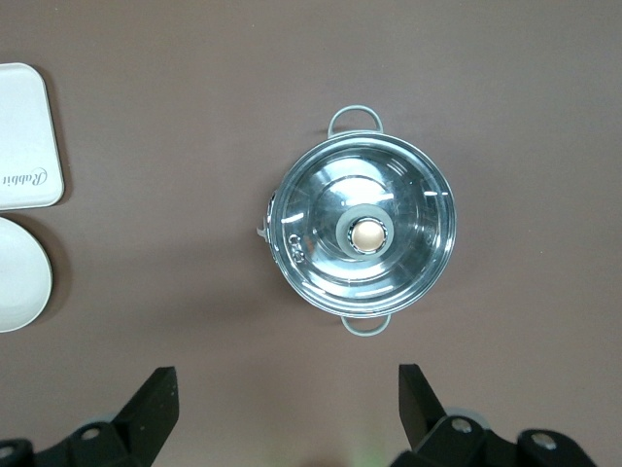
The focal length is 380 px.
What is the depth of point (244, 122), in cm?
59.2
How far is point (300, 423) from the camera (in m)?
0.675
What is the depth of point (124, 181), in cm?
60.9
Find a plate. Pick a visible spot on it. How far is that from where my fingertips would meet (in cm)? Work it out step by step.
Where the fingertips would meet: at (288, 372), depth ≈ 16.4 cm
Plate: at (24, 263), depth ≈ 62.3 cm
Ahead = object depth − fingertip depth = 62.3 − 16.4 = 45.9 cm
Right of the fingertips ≈ -47.2 cm
Down from the fingertips ≈ -1.3 cm
Total distance = √(ahead² + right² + down²) = √(45.9² + (-47.2)² + (-1.3)²) = 65.9 cm
